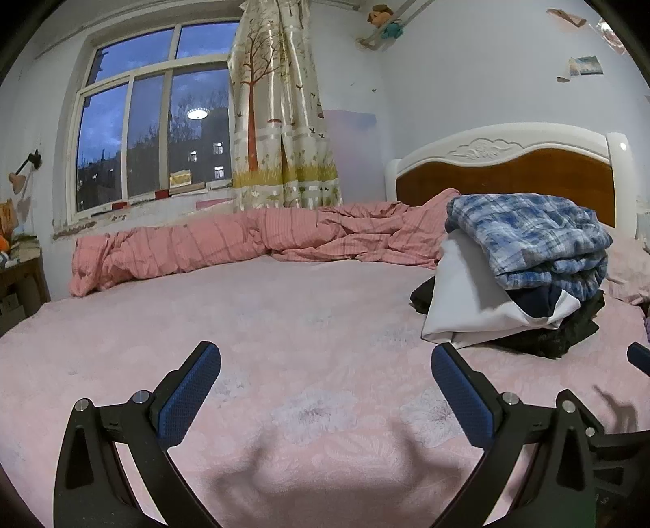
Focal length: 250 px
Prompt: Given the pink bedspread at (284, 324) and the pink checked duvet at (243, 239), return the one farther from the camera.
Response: The pink checked duvet

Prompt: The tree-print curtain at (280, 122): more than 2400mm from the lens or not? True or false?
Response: False

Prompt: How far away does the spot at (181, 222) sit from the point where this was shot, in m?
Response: About 1.134m

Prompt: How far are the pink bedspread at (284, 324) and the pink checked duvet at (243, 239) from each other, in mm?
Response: About 692mm

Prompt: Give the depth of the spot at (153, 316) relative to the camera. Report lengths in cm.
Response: About 48.0cm

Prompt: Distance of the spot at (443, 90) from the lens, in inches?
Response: About 40.3in

